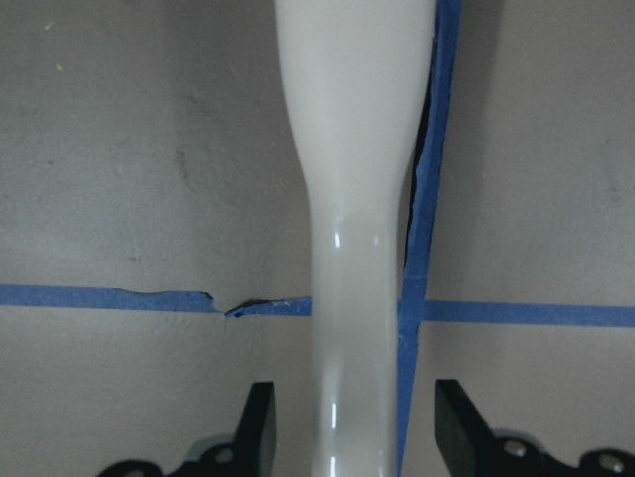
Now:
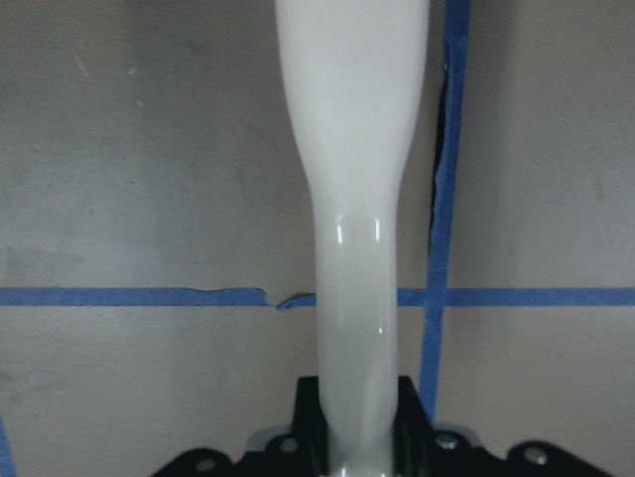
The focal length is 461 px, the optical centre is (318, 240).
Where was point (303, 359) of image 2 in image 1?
[257, 374]
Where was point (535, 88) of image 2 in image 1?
[540, 65]
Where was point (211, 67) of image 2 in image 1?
[144, 23]
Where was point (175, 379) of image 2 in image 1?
[110, 391]
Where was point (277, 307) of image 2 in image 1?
[225, 314]
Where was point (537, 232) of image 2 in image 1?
[534, 238]
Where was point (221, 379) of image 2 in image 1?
[163, 393]
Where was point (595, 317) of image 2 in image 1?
[598, 340]
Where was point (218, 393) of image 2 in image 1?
[160, 408]
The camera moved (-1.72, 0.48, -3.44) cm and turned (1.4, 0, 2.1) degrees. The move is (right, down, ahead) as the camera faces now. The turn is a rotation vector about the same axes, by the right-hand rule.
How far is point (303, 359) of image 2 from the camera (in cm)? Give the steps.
Same point in image 1: (257, 374)
Lens distortion: small
Without the rotation = (257, 374) rotated by (-1.4, 0, -2.1) degrees = (262, 388)
Disparity in x = 262 - 303 = -41 px
Pixels from centre = 262 - 318 = -56 px
Depth = (focal length × move right - pixels from centre × move ahead) / disparity = (461 × (-1.72) - (-56) × (-3.44)) / (-41) = (-792.92 - 192.64) / (-41) = -985.56 / (-41) = 24.0 cm
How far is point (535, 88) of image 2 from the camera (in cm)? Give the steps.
Same point in image 1: (540, 65)
Lens distortion: small
Without the rotation = (540, 65) rotated by (-1.4, 0, -2.1) degrees = (532, 70)
Disparity in y = 70 - 88 = -18 px
Pixels from centre = 70 - 240 = -170 px
Depth = (focal length × move down - pixels from centre × move ahead) / disparity = (461 × 0.48 - (-170) × (-3.44)) / (-18) = (221.28 - 584.8) / (-18) = -363.52 / (-18) = 20.2 cm
